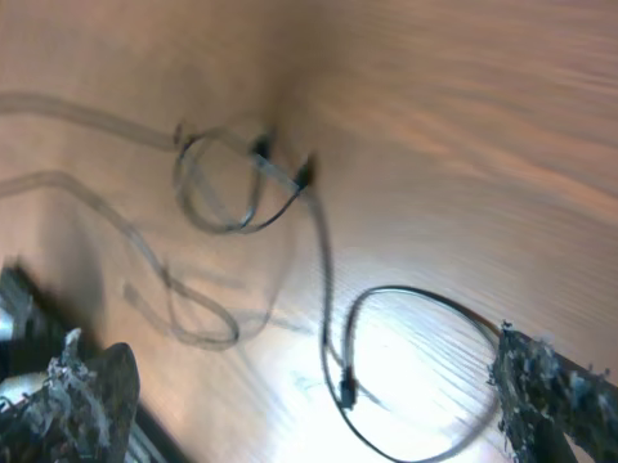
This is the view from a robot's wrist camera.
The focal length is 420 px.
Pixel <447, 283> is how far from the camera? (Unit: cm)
31.6 centimeters.

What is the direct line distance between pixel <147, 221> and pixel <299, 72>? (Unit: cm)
25.7 centimeters.

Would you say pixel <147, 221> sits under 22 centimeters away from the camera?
No.

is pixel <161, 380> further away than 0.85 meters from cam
No.

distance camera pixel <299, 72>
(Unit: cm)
40.1 centimeters.

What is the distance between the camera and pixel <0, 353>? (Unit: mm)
519 millimeters.

